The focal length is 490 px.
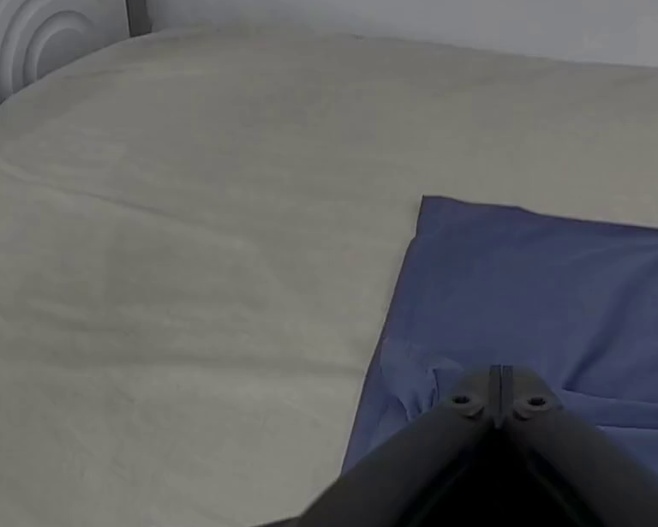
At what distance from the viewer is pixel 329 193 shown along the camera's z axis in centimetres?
52.7

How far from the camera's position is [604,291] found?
36.9cm

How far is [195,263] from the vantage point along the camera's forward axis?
18.20 inches

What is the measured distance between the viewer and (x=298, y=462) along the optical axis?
1.002 feet

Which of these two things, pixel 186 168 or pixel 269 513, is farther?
pixel 186 168

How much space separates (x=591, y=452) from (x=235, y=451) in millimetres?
283

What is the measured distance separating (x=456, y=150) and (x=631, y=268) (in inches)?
10.88

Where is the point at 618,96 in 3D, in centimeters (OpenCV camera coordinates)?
(49.9, -28.8, 70.5)

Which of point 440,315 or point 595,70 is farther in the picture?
point 595,70

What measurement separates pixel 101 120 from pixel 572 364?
753 millimetres

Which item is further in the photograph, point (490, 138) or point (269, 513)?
point (490, 138)

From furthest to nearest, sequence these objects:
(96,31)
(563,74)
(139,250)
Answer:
1. (96,31)
2. (563,74)
3. (139,250)

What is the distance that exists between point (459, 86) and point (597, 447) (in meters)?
0.78

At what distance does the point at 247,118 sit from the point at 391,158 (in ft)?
0.81

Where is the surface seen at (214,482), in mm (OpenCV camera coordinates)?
(-81, 140, 300)

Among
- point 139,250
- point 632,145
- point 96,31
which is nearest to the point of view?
point 139,250

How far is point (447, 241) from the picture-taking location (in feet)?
1.45

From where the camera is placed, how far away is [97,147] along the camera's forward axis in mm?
667

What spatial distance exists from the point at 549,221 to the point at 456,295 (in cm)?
14.0

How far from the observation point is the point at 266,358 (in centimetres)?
37.3

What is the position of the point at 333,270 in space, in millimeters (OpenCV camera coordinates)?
(4, 6, 438)

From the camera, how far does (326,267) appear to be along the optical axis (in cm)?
44.1

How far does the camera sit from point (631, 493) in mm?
60
